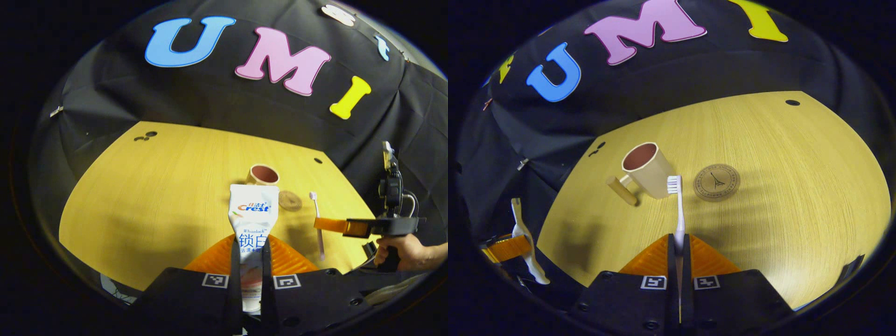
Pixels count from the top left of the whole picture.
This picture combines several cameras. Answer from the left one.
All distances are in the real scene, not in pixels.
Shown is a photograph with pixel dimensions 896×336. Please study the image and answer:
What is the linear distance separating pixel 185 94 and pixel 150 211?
0.500m

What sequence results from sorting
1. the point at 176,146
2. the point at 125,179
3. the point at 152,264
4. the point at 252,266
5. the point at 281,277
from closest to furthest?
the point at 281,277 < the point at 252,266 < the point at 152,264 < the point at 125,179 < the point at 176,146

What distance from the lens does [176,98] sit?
1.785 ft

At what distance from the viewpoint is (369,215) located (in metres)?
0.377

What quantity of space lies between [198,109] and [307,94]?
0.472 meters

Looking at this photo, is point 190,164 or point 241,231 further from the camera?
point 190,164

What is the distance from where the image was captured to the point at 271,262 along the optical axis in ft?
0.261

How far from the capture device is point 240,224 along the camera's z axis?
0.118 metres

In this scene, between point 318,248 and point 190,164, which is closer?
point 318,248

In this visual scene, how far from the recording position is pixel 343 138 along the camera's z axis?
636 millimetres

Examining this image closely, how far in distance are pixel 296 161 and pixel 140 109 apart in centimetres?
77.2

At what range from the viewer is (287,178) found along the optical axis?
0.494 metres

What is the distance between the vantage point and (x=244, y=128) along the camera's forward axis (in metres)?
0.659

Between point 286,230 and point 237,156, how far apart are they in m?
0.341

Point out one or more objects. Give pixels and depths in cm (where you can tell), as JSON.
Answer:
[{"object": "beige cup", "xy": [263, 175], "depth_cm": 39.6}, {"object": "round brown coaster", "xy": [290, 200], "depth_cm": 40.7}, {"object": "white toothpaste tube", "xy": [253, 210], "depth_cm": 12.2}, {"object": "toothbrush", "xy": [317, 214]}]

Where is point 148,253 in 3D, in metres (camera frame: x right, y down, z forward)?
(-0.166, 0.191, 0.228)

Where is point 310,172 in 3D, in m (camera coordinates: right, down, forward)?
(0.363, 0.020, 0.557)

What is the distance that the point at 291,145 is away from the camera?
0.715 m
